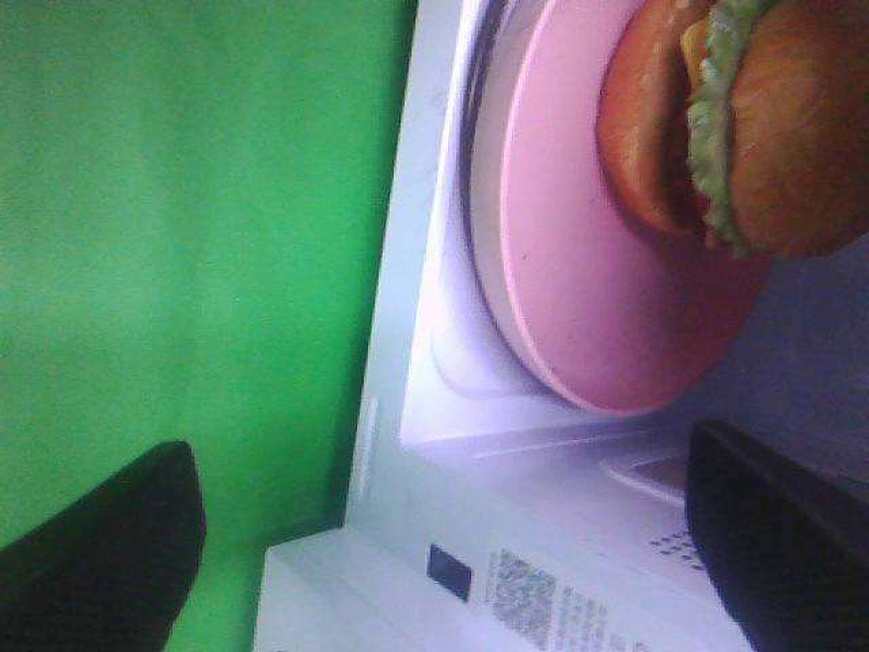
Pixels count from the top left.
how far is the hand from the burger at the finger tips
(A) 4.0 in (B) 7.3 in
B
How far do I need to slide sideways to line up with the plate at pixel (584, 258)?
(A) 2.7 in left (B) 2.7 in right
B
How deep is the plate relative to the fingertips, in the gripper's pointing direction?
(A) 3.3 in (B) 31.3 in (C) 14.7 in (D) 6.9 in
D
